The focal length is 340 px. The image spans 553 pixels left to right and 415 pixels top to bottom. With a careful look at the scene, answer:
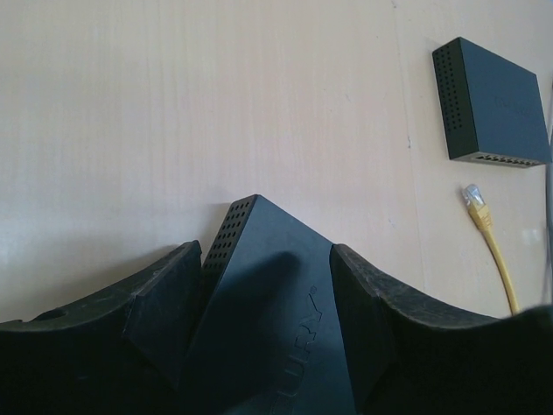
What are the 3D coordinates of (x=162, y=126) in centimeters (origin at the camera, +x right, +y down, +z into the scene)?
(-5.2, -3.7, 15.6)

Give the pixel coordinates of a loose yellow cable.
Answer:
[474,201]

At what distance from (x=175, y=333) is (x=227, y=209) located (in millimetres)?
68

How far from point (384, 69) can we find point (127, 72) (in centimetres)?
18.6

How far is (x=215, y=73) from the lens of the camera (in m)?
0.175

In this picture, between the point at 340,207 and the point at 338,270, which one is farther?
the point at 340,207

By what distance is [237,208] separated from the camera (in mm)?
158

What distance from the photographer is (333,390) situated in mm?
156

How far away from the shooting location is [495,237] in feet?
1.029

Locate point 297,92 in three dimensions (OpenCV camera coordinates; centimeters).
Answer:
(1.2, -6.8, 20.4)

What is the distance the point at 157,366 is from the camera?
0.098m

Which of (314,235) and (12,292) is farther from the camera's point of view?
(314,235)

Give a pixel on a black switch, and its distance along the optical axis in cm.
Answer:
(261, 330), 14.0 cm

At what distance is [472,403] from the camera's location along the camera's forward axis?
49mm

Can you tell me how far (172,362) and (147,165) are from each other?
8.1cm

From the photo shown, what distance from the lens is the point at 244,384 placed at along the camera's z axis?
134 mm

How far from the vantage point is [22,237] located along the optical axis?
0.121 metres

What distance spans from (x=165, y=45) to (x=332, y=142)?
4.25 inches
